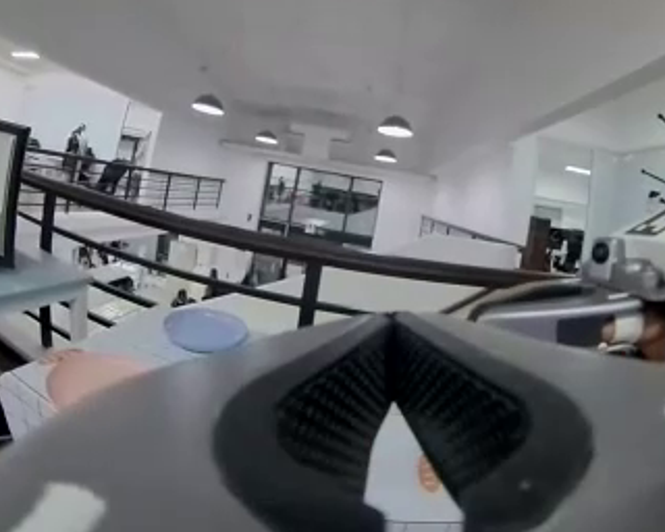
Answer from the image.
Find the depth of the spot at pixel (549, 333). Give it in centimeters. The spot at pixel (549, 333) sits about 16.3 cm away.
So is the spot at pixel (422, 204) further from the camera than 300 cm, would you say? yes
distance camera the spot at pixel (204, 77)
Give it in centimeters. About 510.0 cm.
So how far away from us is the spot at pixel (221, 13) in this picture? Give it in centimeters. Around 335.5 cm.
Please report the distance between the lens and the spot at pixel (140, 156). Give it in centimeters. Approximately 560.2 cm.
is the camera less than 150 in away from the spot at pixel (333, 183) no
